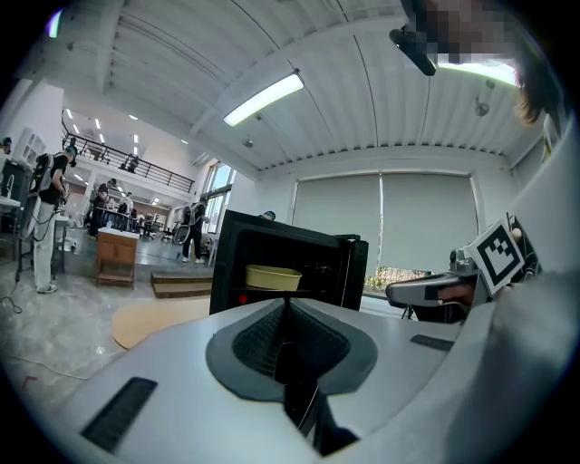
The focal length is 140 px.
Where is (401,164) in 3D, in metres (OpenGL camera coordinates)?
(1.879, 1.137, -1.798)

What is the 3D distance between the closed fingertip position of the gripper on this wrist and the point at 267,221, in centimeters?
20.4

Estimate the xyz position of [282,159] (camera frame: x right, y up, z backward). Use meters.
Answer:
(-0.173, 1.646, -2.921)

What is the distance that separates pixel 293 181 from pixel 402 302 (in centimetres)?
305.3

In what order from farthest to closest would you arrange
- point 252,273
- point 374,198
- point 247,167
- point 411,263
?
point 247,167
point 374,198
point 411,263
point 252,273

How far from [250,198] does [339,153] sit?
2457mm

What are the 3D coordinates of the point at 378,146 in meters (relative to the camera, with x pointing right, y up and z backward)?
(1.545, 1.491, -1.914)

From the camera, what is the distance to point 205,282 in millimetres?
2304

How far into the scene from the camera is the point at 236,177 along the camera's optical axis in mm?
4000

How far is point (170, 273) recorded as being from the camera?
196.5 cm

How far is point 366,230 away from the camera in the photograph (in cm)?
216.1

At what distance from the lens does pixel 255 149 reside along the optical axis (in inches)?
104.25

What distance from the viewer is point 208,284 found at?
7.490 ft

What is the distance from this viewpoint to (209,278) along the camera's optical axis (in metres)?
2.366

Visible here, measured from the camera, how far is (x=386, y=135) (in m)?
1.626

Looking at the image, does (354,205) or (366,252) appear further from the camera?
(354,205)

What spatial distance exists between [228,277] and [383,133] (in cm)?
264.0

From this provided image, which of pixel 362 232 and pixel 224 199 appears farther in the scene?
pixel 224 199

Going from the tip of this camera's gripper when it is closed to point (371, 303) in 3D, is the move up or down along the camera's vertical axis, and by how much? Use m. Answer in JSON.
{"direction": "down", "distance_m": 1.091}

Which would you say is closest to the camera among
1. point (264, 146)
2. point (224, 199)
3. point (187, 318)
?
point (187, 318)

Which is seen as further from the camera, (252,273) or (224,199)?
(224,199)

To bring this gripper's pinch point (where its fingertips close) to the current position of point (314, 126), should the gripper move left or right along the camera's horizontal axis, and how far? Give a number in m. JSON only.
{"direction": "right", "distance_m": 0.388}

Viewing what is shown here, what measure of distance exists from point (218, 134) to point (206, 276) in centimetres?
280.0

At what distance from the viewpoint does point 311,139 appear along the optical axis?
7.008 ft

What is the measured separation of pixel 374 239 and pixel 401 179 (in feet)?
3.851

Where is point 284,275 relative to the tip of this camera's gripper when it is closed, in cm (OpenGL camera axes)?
(-2.4, -6.8, -25.2)

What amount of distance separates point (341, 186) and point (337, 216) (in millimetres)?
601
